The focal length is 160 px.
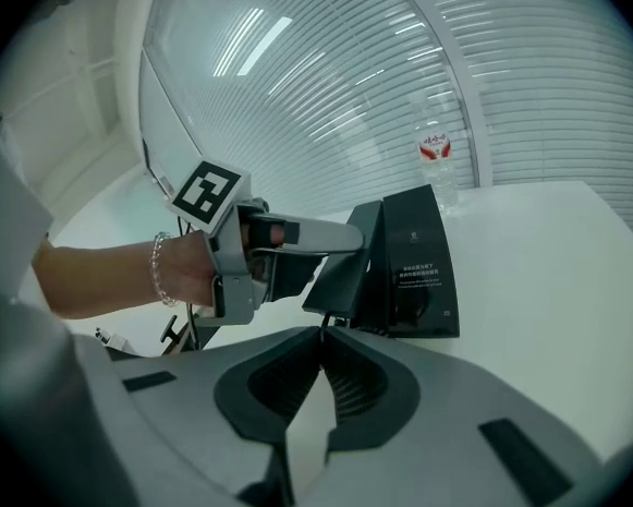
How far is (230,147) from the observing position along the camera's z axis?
636mm

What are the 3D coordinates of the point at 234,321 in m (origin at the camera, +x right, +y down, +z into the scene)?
(-0.080, 0.066, 0.147)

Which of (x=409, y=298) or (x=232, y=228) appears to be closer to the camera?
(x=232, y=228)

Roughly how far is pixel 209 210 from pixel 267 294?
4.44 inches

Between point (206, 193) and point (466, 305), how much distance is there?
310 mm

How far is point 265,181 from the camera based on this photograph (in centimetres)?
68.9

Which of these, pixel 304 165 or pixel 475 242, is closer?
pixel 475 242

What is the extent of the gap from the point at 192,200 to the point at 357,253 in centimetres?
17.1

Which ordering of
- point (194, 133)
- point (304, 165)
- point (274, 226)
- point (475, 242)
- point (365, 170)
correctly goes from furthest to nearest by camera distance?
point (194, 133)
point (304, 165)
point (365, 170)
point (475, 242)
point (274, 226)

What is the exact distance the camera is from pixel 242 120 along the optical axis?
1.656 feet

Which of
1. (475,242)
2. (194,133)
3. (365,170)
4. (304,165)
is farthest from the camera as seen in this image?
(194,133)

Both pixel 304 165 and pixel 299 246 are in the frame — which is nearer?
pixel 299 246

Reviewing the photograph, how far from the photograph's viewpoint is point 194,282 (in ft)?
0.49

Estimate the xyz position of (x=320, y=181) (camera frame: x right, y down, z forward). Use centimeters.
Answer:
(1.3, -25.6, 55.6)

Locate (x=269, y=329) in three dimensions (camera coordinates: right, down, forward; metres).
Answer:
(-0.091, 0.146, 0.297)

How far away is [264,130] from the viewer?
50.1cm

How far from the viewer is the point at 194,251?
141 mm

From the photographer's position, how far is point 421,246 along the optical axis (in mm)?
167

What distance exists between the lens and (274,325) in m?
0.30

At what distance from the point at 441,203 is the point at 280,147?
1.775 ft

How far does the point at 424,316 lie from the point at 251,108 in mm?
743

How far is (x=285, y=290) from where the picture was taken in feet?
0.69

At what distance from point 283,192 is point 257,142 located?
0.23 m
